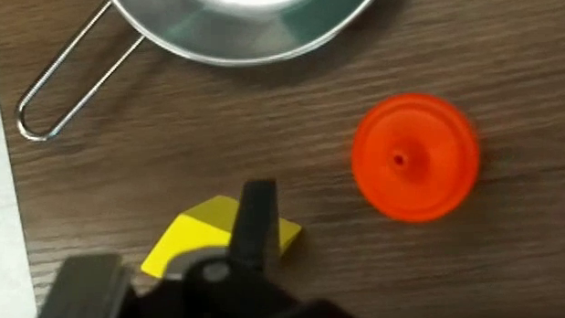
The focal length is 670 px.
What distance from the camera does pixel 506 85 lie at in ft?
0.86

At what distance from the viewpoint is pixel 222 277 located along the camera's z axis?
11.5cm

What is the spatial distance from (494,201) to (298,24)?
0.355 ft

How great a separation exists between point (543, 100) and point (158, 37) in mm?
158

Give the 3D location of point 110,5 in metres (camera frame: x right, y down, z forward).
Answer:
(-0.070, -0.063, 0.280)

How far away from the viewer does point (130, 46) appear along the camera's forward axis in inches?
12.09

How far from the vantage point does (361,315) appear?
293mm

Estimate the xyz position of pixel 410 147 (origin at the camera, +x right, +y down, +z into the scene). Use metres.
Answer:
(0.035, -0.003, 0.181)

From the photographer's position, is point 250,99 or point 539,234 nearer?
point 539,234

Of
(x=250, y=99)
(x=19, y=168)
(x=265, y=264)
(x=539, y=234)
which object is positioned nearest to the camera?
(x=265, y=264)

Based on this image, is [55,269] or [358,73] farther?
[55,269]

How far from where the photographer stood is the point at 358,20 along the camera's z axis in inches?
10.91

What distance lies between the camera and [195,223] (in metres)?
0.27

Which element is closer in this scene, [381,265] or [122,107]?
[381,265]

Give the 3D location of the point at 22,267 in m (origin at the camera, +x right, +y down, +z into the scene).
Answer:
(-0.437, 0.182, 1.191)

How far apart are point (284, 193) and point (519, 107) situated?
0.350 feet

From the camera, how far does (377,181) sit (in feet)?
0.62

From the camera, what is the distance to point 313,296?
0.30 m

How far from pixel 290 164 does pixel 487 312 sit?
0.10m

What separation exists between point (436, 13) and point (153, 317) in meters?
0.19

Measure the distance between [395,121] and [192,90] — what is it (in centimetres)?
14.1

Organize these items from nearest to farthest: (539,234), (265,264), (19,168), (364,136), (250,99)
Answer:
1. (265,264)
2. (364,136)
3. (539,234)
4. (250,99)
5. (19,168)

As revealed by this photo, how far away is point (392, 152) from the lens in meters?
0.18
